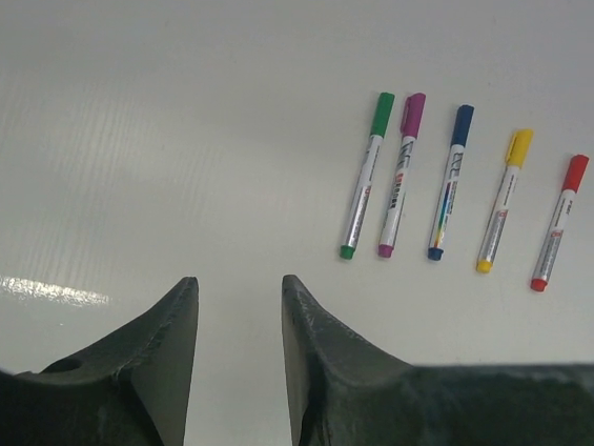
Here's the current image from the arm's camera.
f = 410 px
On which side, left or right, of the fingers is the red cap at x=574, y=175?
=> Right
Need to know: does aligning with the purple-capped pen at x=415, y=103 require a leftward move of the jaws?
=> No
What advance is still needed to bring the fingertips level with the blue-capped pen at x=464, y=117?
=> 21.1 centimeters
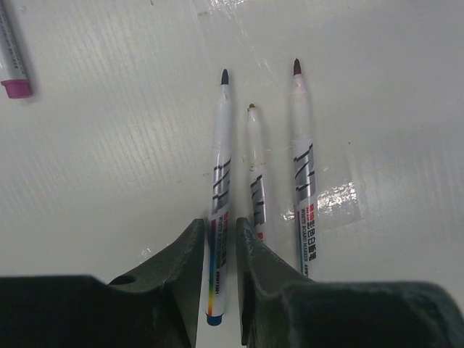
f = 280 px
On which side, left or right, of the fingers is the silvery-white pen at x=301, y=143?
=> Right
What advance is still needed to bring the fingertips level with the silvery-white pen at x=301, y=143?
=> 2.0 centimeters
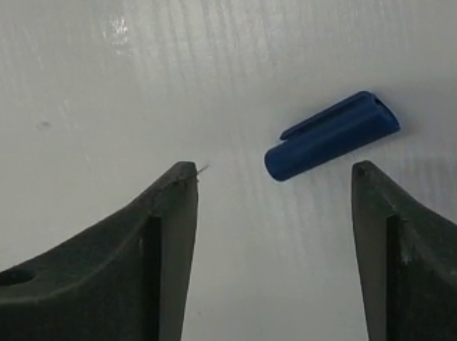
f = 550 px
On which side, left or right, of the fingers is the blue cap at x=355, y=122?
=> Right
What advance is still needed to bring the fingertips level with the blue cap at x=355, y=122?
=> 1.5 centimeters
